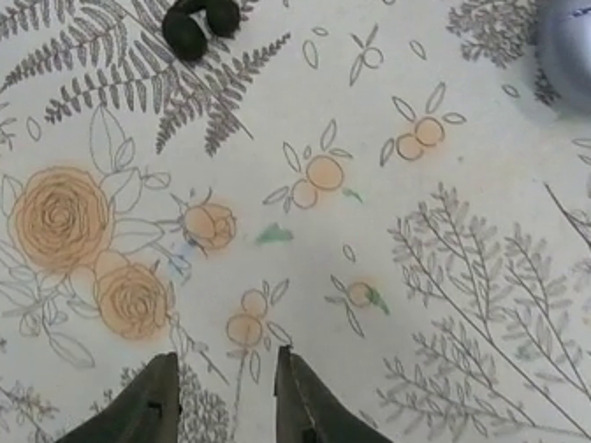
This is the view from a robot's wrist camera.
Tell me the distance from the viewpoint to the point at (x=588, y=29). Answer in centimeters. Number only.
20.8
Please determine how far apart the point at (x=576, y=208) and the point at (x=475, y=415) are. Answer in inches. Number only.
2.9
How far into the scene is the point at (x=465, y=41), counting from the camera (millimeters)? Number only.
238
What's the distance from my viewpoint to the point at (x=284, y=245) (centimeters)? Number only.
24.1
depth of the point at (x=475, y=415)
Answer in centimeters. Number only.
23.0
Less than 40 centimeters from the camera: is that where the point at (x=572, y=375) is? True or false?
True.
